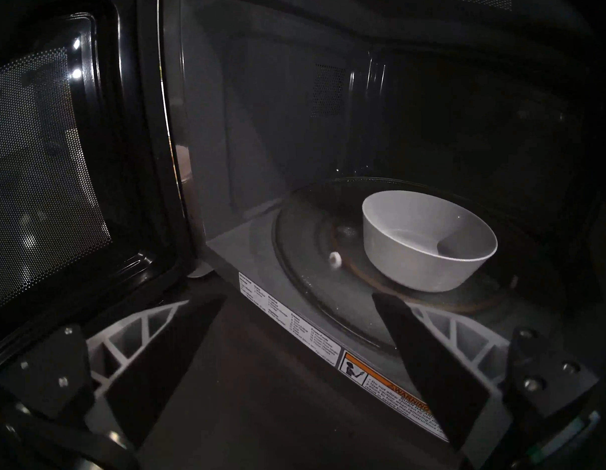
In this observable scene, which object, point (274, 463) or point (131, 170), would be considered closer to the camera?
point (274, 463)

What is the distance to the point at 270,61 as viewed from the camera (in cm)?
22.6

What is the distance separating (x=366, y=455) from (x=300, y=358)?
0.089 m

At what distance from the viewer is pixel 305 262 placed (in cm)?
22.4

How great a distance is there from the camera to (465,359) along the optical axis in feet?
0.206

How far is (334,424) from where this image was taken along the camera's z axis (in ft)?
0.531

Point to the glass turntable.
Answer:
(314, 268)

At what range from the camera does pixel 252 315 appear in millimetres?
236

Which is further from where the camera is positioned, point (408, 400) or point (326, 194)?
point (326, 194)

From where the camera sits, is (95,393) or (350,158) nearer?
(95,393)

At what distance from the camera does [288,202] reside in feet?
1.046

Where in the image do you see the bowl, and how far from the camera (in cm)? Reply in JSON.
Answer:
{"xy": [427, 240], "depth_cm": 25.8}

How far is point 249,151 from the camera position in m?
0.255

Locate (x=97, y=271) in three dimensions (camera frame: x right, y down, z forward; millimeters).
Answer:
(-168, 30, 175)

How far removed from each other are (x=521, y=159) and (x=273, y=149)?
35.1 cm

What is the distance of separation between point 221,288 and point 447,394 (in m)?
0.236

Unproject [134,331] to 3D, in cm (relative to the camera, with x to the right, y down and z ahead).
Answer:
(-5.3, 3.0, 6.9)

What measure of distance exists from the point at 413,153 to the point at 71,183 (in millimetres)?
448

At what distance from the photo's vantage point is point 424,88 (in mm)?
347
